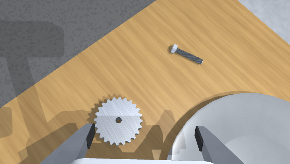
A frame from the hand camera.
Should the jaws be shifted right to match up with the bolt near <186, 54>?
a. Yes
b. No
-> a
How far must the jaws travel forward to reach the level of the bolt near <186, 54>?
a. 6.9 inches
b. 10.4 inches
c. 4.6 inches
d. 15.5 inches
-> c
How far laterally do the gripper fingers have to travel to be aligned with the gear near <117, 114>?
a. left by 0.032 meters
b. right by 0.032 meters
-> a
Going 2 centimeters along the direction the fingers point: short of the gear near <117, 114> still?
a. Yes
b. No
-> a
